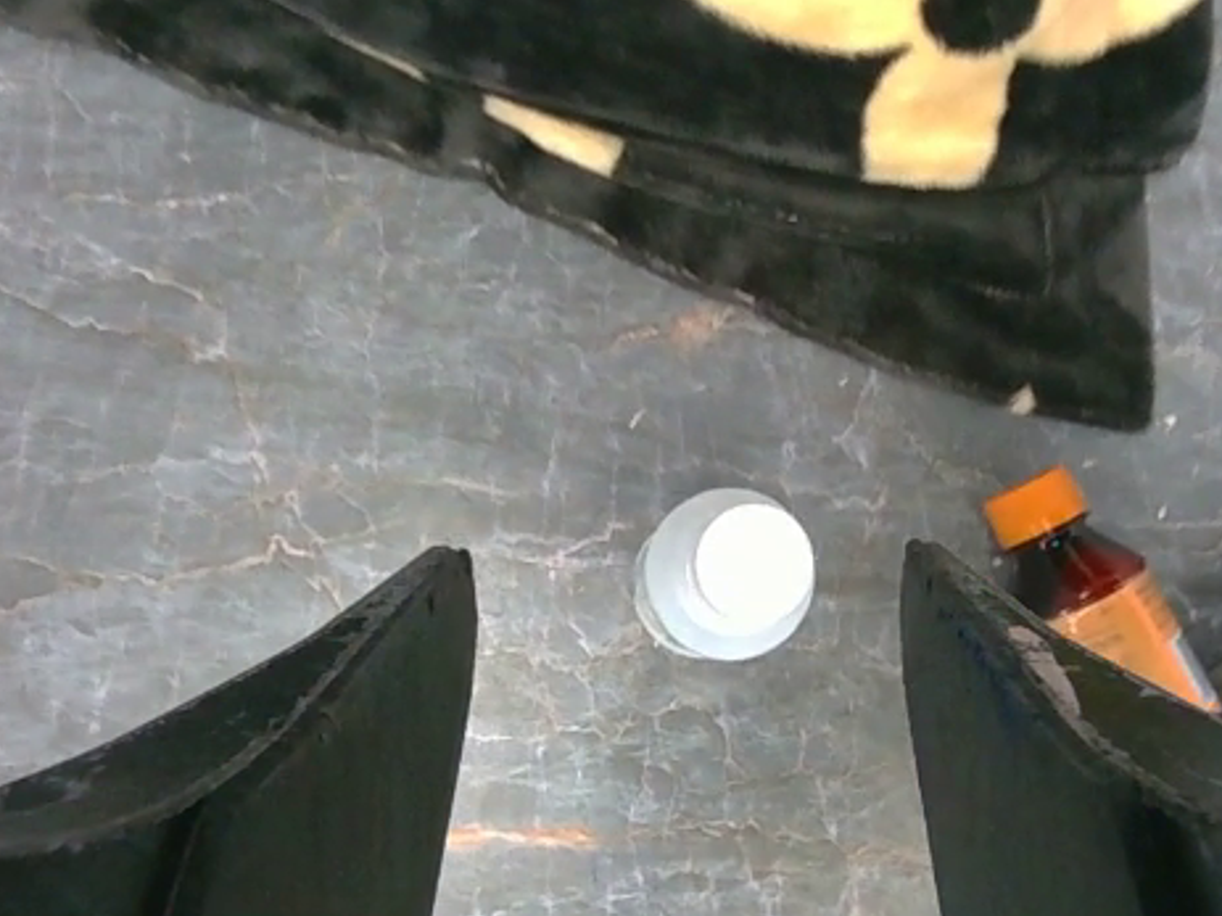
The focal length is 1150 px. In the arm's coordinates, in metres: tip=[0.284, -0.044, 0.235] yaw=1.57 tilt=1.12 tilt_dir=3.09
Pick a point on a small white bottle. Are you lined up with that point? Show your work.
Small white bottle: at (727, 574)
Spot straight below the gripper: (616, 650)
Offset right in the picture: about 0.022 m
Offset up in the picture: about 0.014 m
Picture right, in the arm's axes = (cos(yaw), sin(yaw)) = (cos(1.57), sin(1.57)) = (0.001, 1.000)
Picture up, in the arm's axes = (-sin(yaw), cos(yaw)) = (-1.000, 0.001)
Move = offset right * picture right + offset up * picture up = 0.022 * (0.001, 1.000) + 0.014 * (-1.000, 0.001) = (-0.014, 0.022) m
Goal = tip + move = (0.284, -0.044) + (-0.014, 0.022) = (0.270, -0.022) m
Distance to move = sqrt((-0.014)^2 + 0.022^2) = 0.026 m
Lined up (within 0.02 m)? 0.026 >= 0.02, so no
